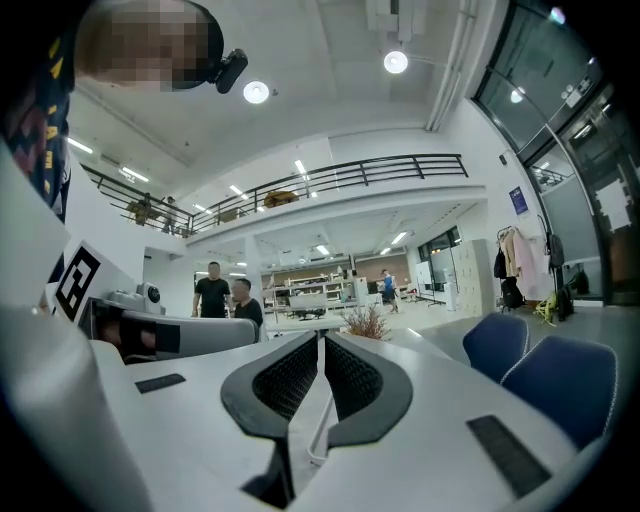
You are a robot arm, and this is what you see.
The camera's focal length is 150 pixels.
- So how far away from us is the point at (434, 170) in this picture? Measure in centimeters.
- Somewhere near 268.4 centimeters.
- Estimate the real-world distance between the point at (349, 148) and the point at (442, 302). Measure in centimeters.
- Looks like 563.4 centimeters.
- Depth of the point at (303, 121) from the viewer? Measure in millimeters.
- Approximately 3081 millimeters.
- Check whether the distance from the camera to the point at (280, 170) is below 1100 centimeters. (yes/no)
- yes
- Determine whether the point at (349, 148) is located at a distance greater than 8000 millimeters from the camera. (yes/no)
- no
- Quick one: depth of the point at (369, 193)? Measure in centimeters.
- The depth is 259.1 centimeters.
